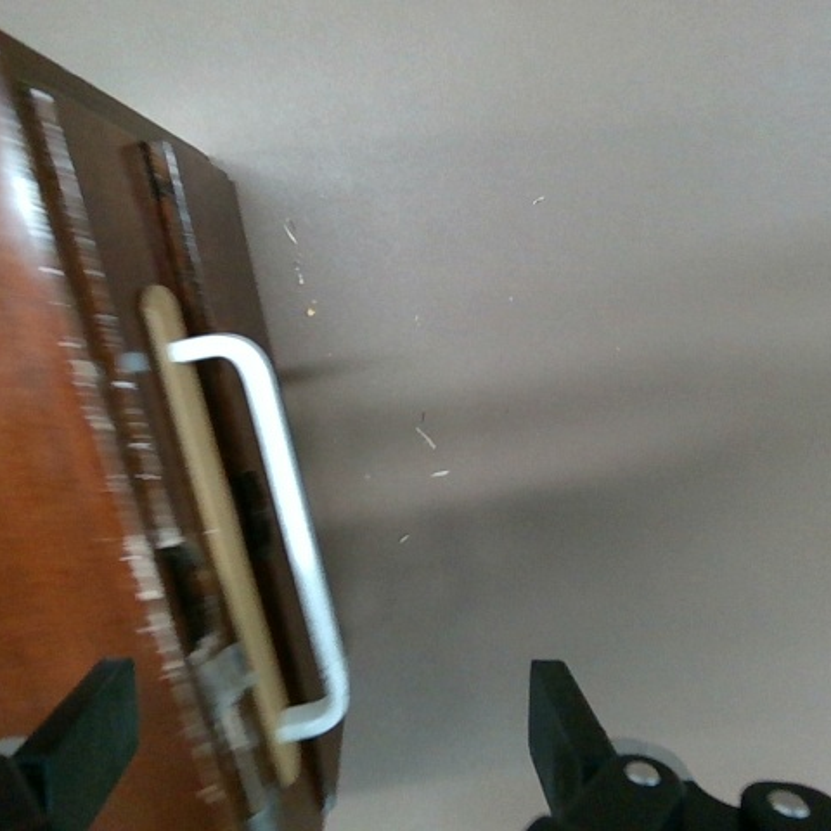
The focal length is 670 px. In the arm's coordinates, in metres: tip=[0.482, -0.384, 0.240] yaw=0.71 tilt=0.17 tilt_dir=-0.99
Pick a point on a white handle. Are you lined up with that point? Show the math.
White handle: pixel (310, 719)
Where the gripper would land: (366, 424)
Offset right in the image ≈ -0.020 m
Offset up in the image ≈ -0.078 m
Image right, in the arm's axes = (cos(yaw), sin(yaw)) = (cos(0.71), sin(0.71)) = (0.758, 0.652)
Image up, in the arm's axes = (-sin(yaw), cos(yaw)) = (-0.652, 0.758)
Move = offset right × image right + offset up × image up = -0.020 × (0.758, 0.652) + (-0.078) × (-0.652, 0.758) = (0.036, -0.072) m
Target = tip + move = (0.482, -0.384) + (0.036, -0.072) = (0.518, -0.456) m
Distance to move = √(0.036² + (-0.072)²) = 0.080 m
Lined up (within 0.02 m)? 0.080 ≥ 0.02, so no
